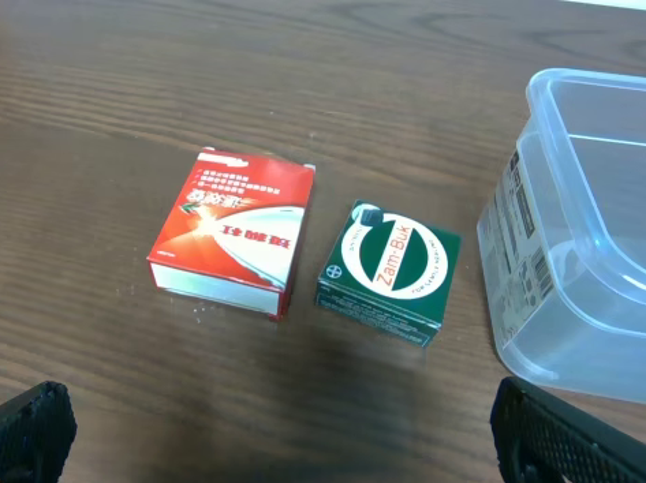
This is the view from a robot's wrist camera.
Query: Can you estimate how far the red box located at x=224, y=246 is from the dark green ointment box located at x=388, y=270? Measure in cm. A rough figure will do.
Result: Straight line: 8 cm.
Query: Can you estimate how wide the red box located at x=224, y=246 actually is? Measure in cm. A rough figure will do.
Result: It measures about 7 cm.
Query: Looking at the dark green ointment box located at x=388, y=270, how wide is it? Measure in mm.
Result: Around 61 mm, I'd say.
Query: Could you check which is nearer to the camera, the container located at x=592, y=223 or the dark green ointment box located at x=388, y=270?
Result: The container, I think.
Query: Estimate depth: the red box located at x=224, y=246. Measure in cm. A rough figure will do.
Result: I'd say 23 cm.
